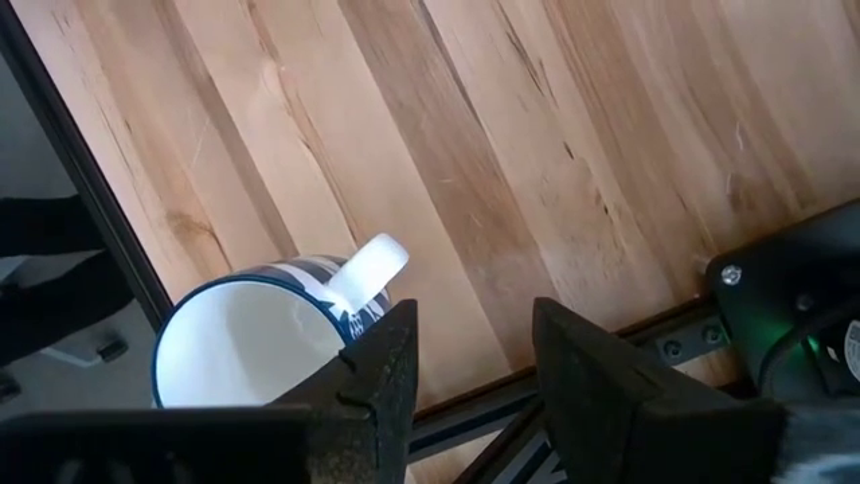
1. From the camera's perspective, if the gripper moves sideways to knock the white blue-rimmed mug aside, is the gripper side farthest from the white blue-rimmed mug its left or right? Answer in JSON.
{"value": "right"}
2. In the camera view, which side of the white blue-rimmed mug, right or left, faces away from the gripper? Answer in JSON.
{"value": "left"}
